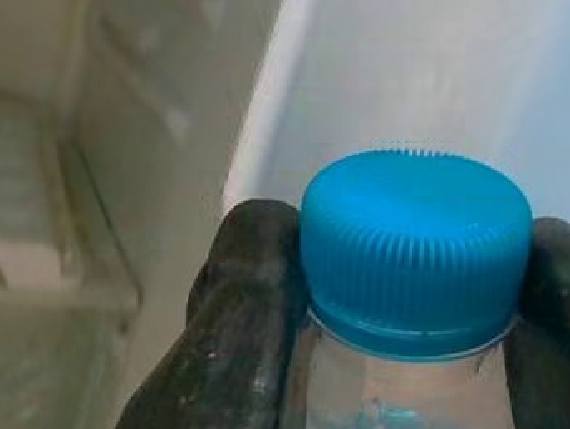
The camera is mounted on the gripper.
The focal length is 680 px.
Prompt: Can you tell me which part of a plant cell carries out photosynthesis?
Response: The chloroplast

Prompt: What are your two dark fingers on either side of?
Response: They are on either side of the top of a clear bottle with a blue cap.

Prompt: From the camera, how far is the point at (117, 205)?
Response: about 41.3cm

Prompt: How much distance separates the camera from the blue cap @ (412, 253)?
Response: about 7.5cm

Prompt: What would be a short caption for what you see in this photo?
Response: Ribbed blue bottle cap between dark gripper fingers

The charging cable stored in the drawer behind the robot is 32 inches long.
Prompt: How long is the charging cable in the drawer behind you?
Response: 32 inches

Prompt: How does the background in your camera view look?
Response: It is blurry, with pale white and greyish surfaces.

Prompt: From where this photo was taken, how far away is the point at (351, 265)?
Response: about 7.8cm

